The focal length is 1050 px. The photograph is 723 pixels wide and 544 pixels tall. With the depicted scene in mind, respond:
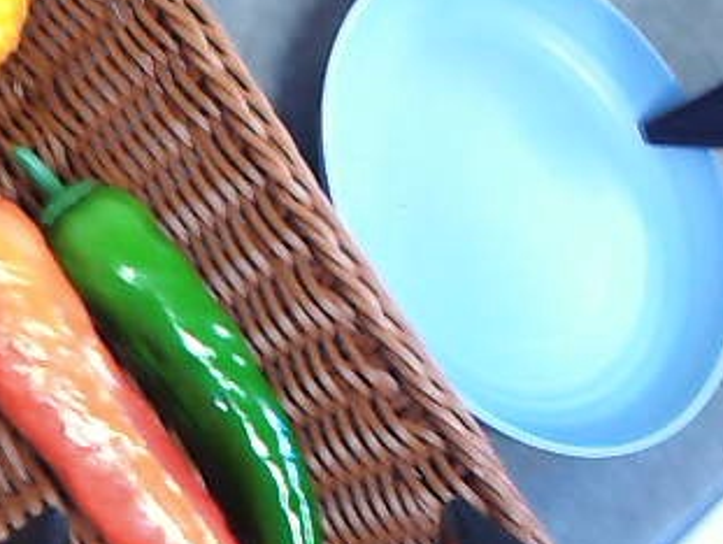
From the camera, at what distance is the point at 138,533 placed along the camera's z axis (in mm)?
266

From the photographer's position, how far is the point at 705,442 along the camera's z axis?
0.444 m

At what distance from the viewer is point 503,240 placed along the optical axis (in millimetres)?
416

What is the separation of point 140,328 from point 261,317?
0.039 m

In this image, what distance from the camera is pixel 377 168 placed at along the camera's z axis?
0.390m

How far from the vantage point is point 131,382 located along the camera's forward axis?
0.280 metres

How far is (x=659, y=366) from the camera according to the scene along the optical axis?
0.433 m

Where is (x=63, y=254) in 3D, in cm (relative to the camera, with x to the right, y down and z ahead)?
(-8.0, -0.5, 27.8)

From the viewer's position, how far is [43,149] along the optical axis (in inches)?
12.08

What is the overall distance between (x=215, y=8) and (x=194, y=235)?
0.107 metres

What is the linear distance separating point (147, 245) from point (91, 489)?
0.067m

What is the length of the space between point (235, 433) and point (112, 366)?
0.133 feet

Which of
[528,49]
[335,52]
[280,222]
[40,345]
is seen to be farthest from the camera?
[528,49]

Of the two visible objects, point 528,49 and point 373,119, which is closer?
point 373,119

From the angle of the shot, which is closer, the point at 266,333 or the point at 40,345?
the point at 40,345

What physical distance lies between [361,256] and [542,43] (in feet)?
0.662

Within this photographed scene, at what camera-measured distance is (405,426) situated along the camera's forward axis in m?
0.303

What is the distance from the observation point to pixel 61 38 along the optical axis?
0.986ft

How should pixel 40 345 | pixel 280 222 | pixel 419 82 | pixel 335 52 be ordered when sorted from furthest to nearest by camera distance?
pixel 419 82 > pixel 335 52 > pixel 280 222 > pixel 40 345

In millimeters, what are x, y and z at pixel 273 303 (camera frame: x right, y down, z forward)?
(-26, 9, 304)

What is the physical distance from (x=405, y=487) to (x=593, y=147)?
8.29 inches

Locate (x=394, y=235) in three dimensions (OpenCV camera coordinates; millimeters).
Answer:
(12, -13, 385)

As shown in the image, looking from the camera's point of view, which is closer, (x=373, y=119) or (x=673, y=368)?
(x=373, y=119)
